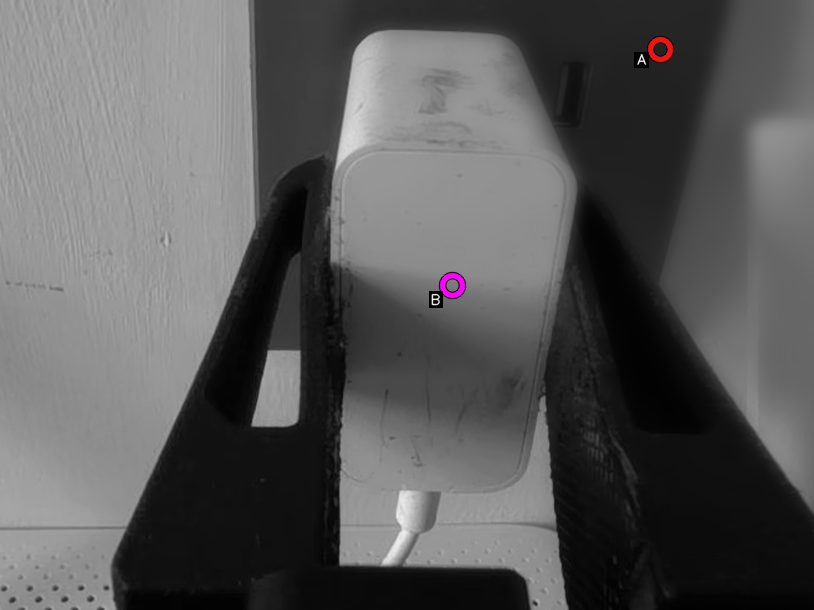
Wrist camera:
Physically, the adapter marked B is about 0.070 m in length.
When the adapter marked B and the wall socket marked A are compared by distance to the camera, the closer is the adapter.
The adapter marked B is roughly 0.029 m across.
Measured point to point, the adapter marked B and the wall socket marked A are 0.074 m apart.
